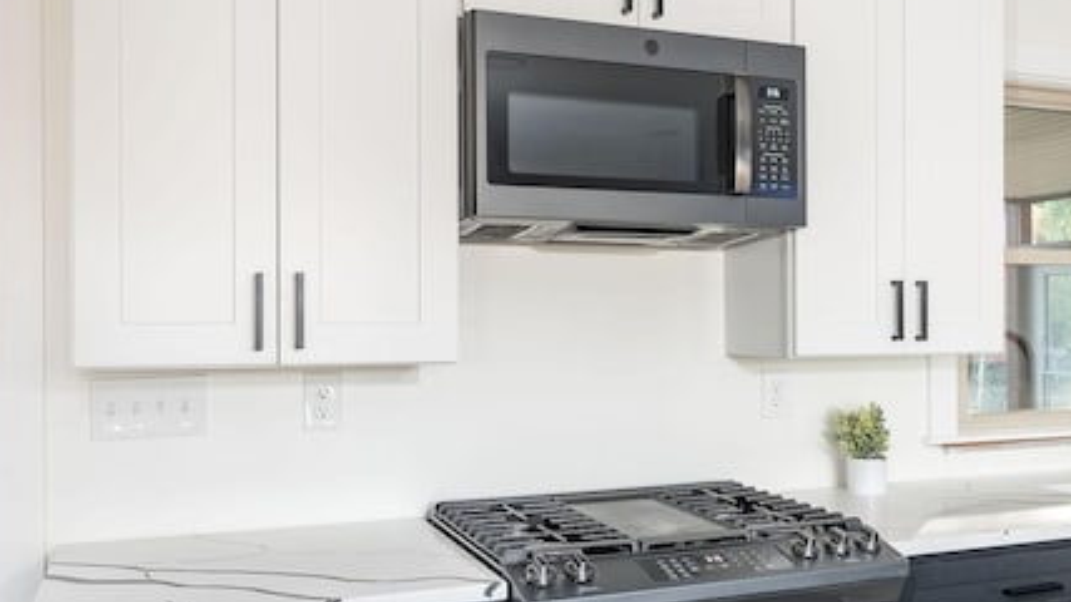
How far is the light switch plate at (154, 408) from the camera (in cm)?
233.4
